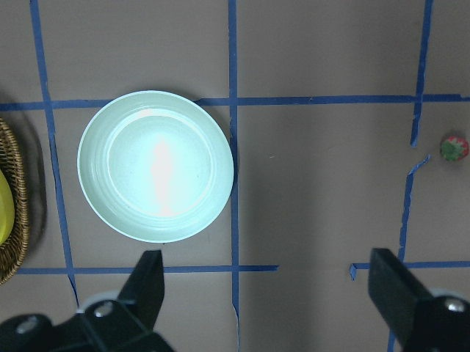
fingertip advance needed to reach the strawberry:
29 centimetres
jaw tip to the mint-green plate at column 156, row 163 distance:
32 centimetres
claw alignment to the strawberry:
Right by 25 centimetres / up by 2 centimetres
